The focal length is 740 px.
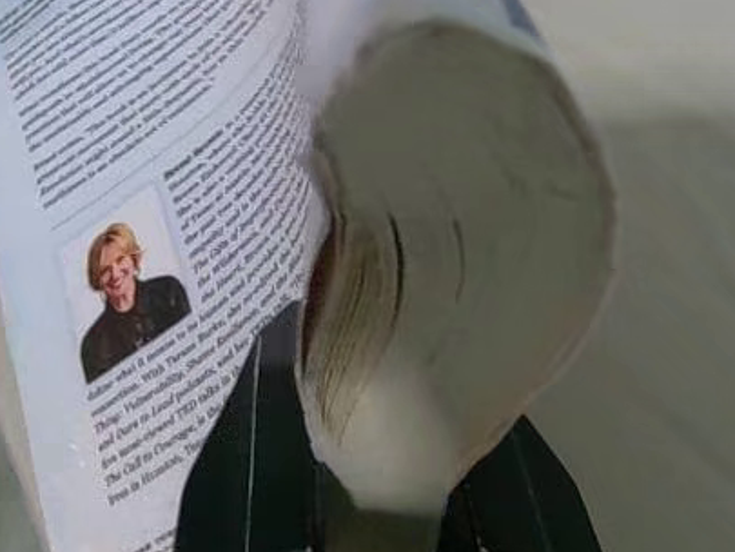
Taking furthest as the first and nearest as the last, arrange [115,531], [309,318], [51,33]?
[51,33] > [115,531] > [309,318]

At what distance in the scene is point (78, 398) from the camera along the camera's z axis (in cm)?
14.1

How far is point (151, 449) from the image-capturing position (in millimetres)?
130

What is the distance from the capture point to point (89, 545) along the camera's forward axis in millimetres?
129

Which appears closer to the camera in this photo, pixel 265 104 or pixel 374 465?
pixel 374 465

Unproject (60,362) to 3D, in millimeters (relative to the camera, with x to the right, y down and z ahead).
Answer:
(-63, 18, 146)

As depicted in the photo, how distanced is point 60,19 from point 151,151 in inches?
2.61

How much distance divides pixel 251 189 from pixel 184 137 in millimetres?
25

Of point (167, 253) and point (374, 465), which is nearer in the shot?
point (374, 465)

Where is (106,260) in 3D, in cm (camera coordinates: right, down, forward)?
(-5.5, -0.3, 15.1)

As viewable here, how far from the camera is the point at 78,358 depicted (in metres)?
0.145

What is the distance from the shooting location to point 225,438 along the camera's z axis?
0.248 ft

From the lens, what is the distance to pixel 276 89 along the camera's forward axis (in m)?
0.150

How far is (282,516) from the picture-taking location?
67 mm

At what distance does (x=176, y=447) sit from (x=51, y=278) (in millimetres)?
54

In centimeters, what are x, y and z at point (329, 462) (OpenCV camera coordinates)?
(-0.4, 1.8, 7.1)

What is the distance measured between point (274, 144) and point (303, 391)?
86 mm

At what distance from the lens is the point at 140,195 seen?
153 mm

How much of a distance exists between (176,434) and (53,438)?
2.9 cm

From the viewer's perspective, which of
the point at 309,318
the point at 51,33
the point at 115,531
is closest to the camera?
the point at 309,318

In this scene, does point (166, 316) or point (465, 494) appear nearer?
point (465, 494)

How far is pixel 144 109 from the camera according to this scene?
0.536 feet
